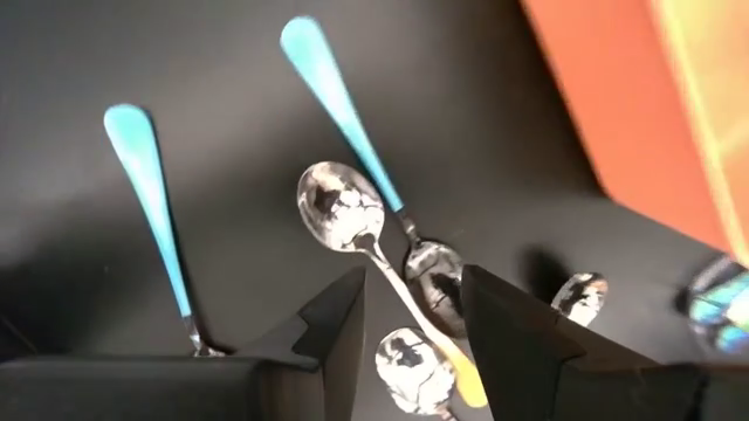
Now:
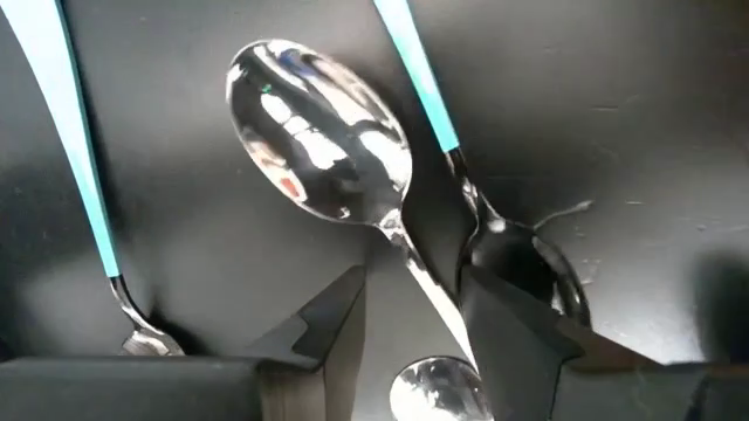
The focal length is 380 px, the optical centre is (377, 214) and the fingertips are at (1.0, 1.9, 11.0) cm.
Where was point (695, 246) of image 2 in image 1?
[519, 244]
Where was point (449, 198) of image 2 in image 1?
[398, 231]
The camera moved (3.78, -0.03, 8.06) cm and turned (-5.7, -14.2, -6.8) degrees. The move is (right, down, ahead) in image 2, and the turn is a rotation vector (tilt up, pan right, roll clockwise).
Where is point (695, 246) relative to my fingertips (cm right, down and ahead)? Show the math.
Match in image 1: (519, 244)
Lens distortion: small
Corrected for the turn = (519, 244) rotated by (5.7, 14.2, 6.8) degrees = (635, 232)
Disparity in x = 635 − 695 = -60 px
Pixels from centre = 635 − 377 = 258 px
Depth = (focal length × move right − pixels from centre × move ahead) / disparity = (380 × 3.78 − 258 × 8.06) / (-60) = (1436.4 − 2079.48) / (-60) = -643.08 / (-60) = 10.7 cm
Right of the camera = (x − centre x) × depth / focal length = (695 − 377) × 10.7 / 380 = 9.0 cm
Down from the camera = (y − centre y) × depth / focal length = (246 − 214) × 10.7 / 380 = 0.9 cm
From the fingertips = (right, down, depth) − fingertips = (9.0, 0.9, 10.7) − (1.0, 1.9, 11.0) = (8.0, -1.0, -0.3) cm
Between the fingers? no
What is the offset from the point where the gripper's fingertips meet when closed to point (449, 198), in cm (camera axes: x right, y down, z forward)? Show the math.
Match in image 1: (398, 231)
Lens distortion: small
Corrected for the turn = (398, 231) rotated by (5.7, 14.2, 6.8) degrees = (496, 201)
Disparity in x = 496 − 449 = 47 px
Pixels from centre = 496 − 377 = 119 px
Depth = (focal length × move right − pixels from centre × move ahead) / disparity = (380 × 3.78 − 119 × 8.06) / 47 = (1436.4 − 959.14) / 47 = 477.26 / 47 = 10.2 cm
Right of the camera = (x − centre x) × depth / focal length = (449 − 377) × 10.2 / 380 = 1.9 cm
Down from the camera = (y − centre y) × depth / focal length = (198 − 214) × 10.2 / 380 = -0.4 cm
From the fingertips = (right, down, depth) − fingertips = (1.9, -0.4, 10.2) − (1.0, 1.9, 11.0) = (0.9, -2.3, -0.8) cm
Between the fingers? no
